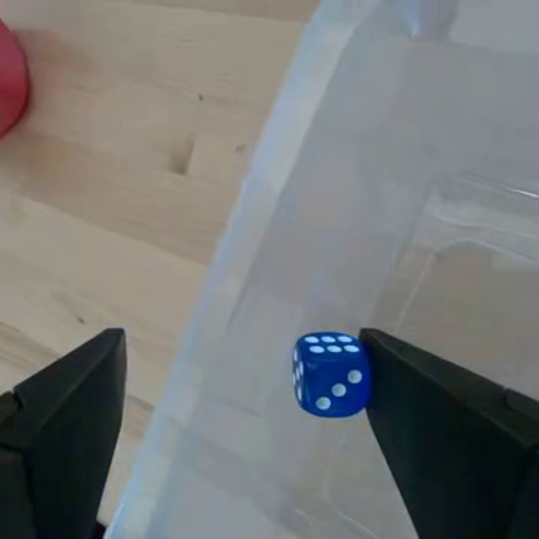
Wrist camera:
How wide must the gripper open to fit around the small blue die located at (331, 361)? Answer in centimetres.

1.6

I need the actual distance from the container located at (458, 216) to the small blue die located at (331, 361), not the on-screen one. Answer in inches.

6.3

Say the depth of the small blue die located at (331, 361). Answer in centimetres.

9.9

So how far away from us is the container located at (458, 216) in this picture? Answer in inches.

8.8

